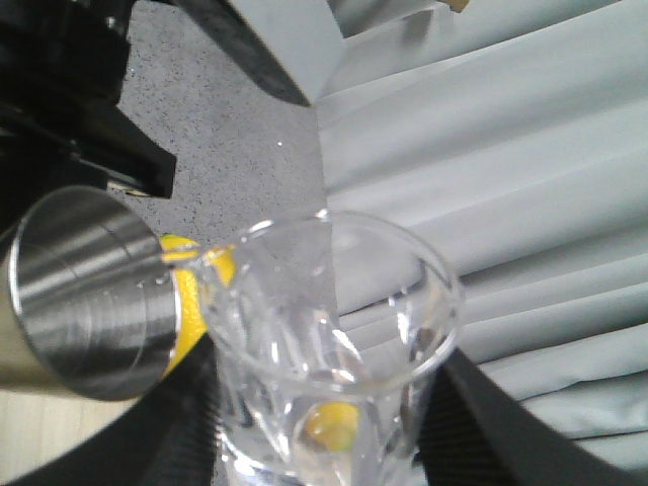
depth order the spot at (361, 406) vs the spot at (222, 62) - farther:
The spot at (222, 62).
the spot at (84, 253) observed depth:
14 centimetres.
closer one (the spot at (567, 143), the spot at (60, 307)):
The spot at (60, 307).
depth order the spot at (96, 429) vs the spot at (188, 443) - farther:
The spot at (96, 429).
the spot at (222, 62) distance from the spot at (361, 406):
56 centimetres.
